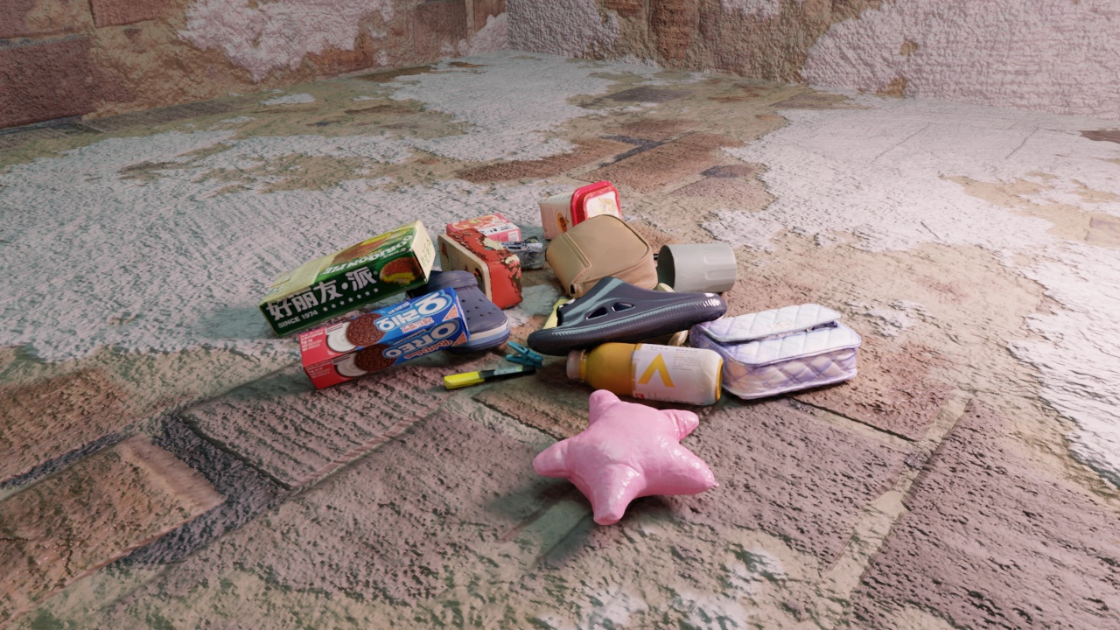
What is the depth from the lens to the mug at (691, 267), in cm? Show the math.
Edge pixels: (656, 267), (737, 267)
True size across the line of sight ≈ 12.9 cm
Size in the image = 737 − 656 = 81 px
Focal length ≈ 800 px
Distance = focal length × true size / size in the image = 800 × 12.9 / 81 = 127.4 cm
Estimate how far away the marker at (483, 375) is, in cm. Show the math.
Edge pixels: (443, 384), (533, 366)
True size across the line of sight ≈ 11.8 cm
Size in the image = √((533 − 443)² + (384 − 366)²) = 92 px
Distance = focal length × true size / size in the image = 800 × 11.8 / 92 = 102.6 cm
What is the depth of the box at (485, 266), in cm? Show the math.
Edge pixels: (438, 235), (522, 291)
True size across the line of sight ≈ 15.8 cm
Size in the image = √((522 − 438)² + (291 − 235)²) = 101 px
Distance = focal length × true size / size in the image = 800 × 15.8 / 101 = 125.1 cm
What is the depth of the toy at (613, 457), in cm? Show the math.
Edge pixels: (532, 464), (707, 464)
True size across the line of sight ≈ 18.0 cm
Size in the image = 707 − 532 = 175 px
Distance = focal length × true size / size in the image = 800 × 18.0 / 175 = 82.3 cm
